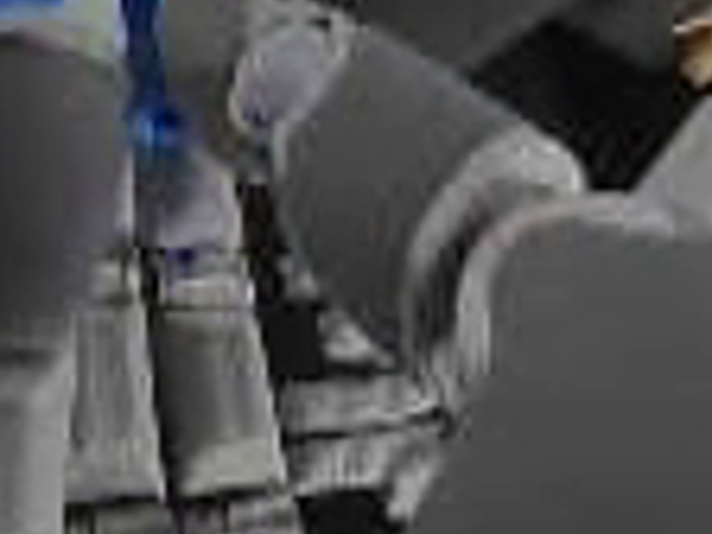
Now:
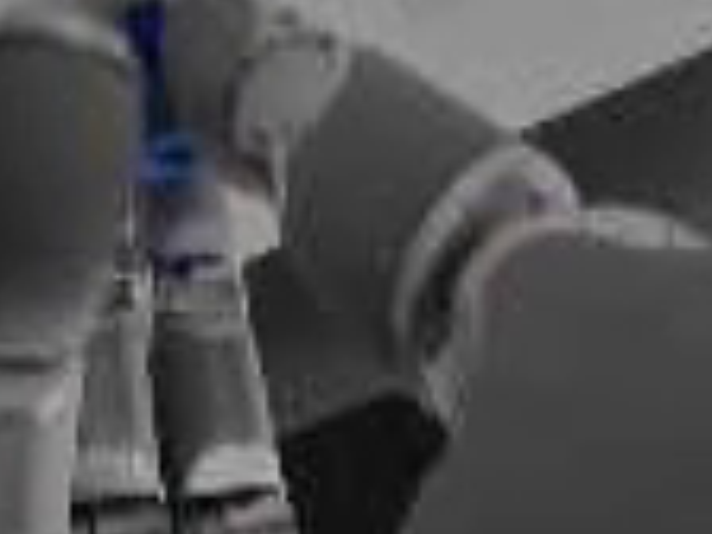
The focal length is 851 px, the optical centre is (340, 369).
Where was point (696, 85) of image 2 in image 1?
out of view
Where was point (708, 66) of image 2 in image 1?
out of view
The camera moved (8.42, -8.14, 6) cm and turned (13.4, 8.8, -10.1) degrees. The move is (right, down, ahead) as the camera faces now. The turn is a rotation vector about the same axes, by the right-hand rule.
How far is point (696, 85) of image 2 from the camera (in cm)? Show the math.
Same point in image 1: out of view, so can't triangulate
Estimated depth ≈ 25.7 cm
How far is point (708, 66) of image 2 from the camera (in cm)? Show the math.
Same point in image 1: out of view, so can't triangulate
Estimated depth ≈ 24.5 cm
